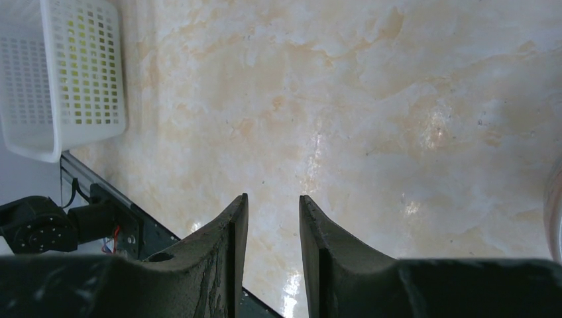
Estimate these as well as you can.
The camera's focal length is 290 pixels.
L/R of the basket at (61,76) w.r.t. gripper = left
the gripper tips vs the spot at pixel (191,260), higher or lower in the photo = higher
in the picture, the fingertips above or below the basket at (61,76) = below
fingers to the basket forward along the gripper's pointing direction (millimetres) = 222
